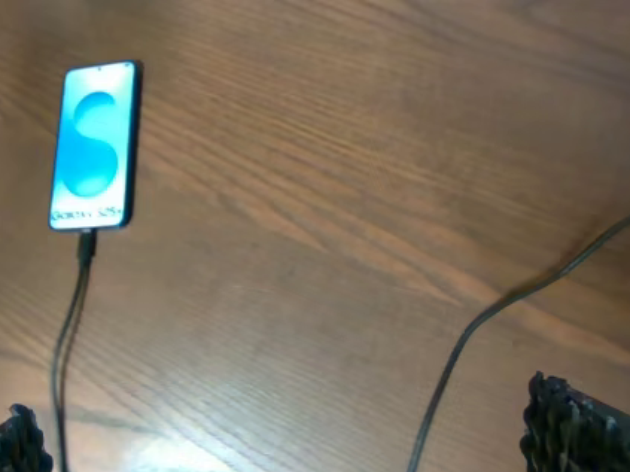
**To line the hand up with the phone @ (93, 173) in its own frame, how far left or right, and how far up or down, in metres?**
left 0.157 m, then down 0.030 m

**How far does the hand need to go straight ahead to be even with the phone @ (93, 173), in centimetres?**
~34.4 cm

